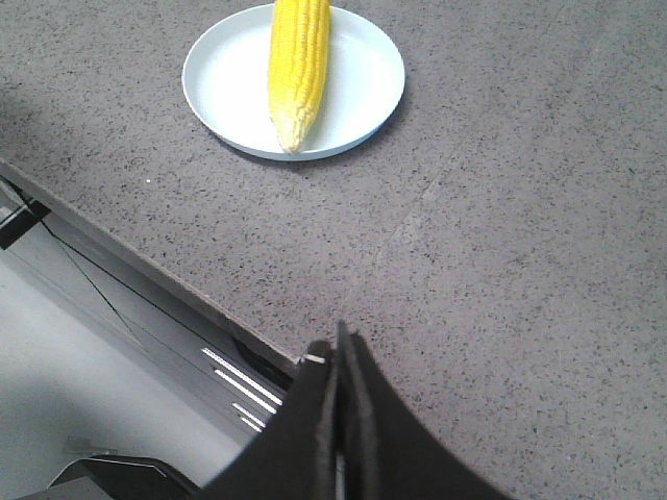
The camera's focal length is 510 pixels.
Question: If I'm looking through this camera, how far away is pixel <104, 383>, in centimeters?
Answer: 116.6 cm

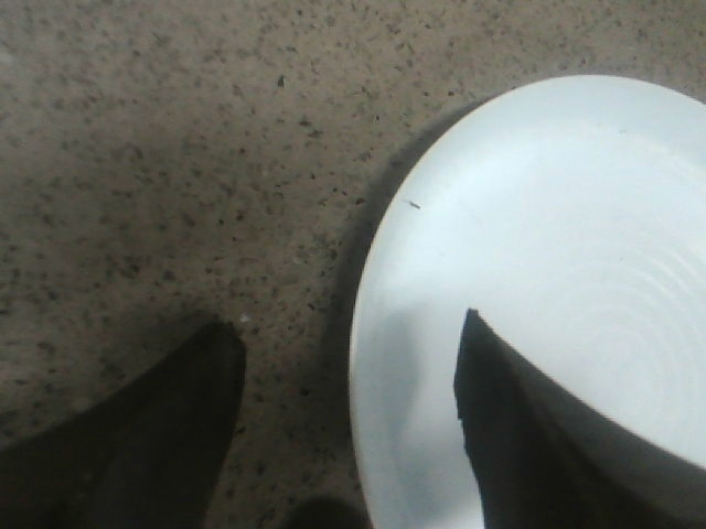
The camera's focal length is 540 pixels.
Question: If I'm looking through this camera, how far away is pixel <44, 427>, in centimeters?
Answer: 12.2 cm

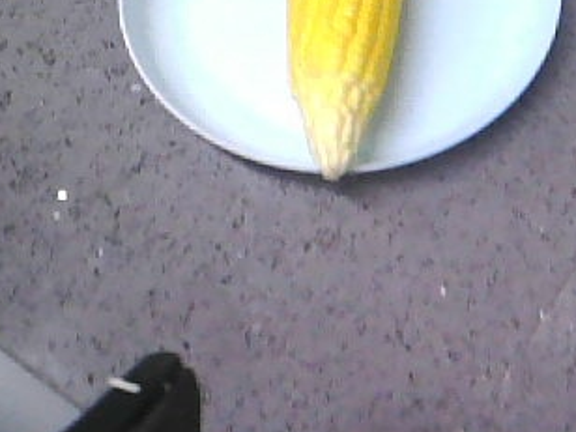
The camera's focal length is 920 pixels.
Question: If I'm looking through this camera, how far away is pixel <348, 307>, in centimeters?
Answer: 34.7 cm

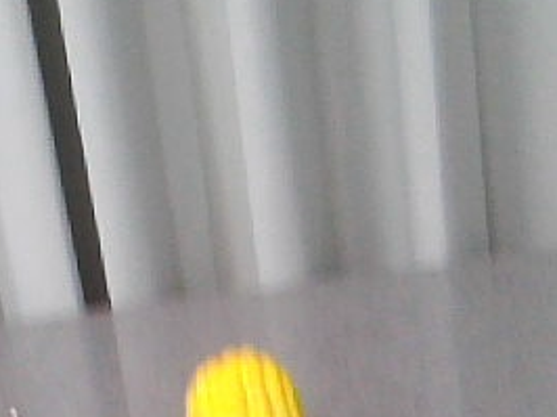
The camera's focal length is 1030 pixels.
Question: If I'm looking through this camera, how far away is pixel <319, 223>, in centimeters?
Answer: 76.1 cm

